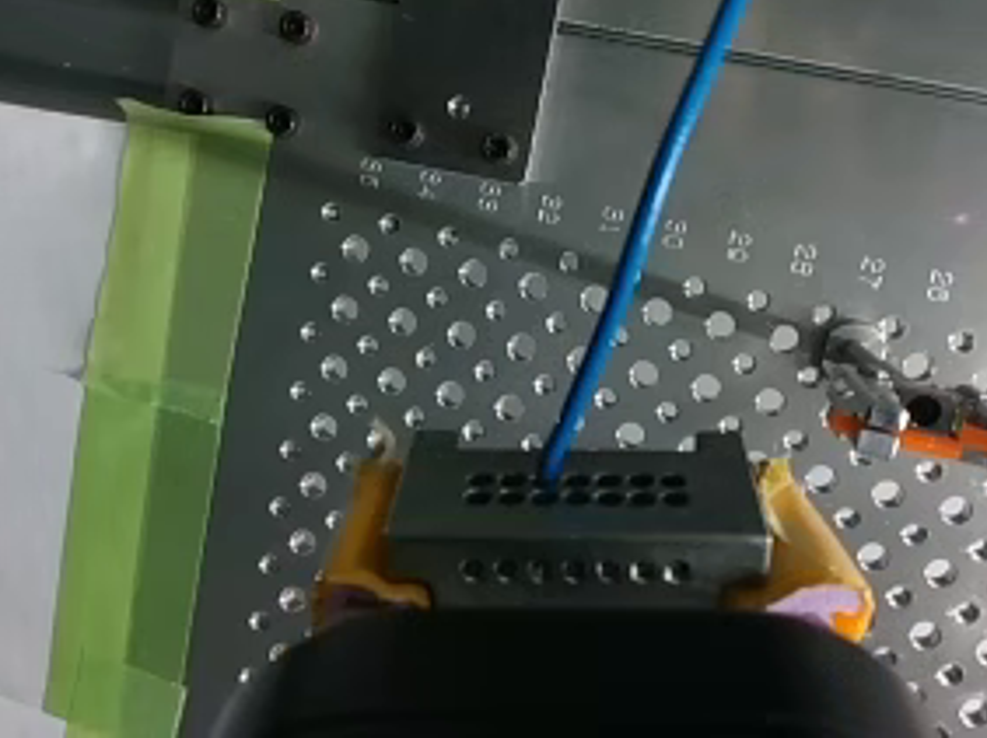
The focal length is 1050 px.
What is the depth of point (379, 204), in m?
0.339
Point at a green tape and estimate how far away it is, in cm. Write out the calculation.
Pixel: (194, 169)
Endpoints: (83, 415), (218, 434)
Apparent size = sqrt((218 - 83)**2 + (434 - 415)**2) = 136 px
True size ~ 4.9 cm
Depth = focal length * true size / apparent size = 1050 * 4.9 / 136 = 37.8 cm
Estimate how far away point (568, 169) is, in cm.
32.9
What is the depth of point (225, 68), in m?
0.342
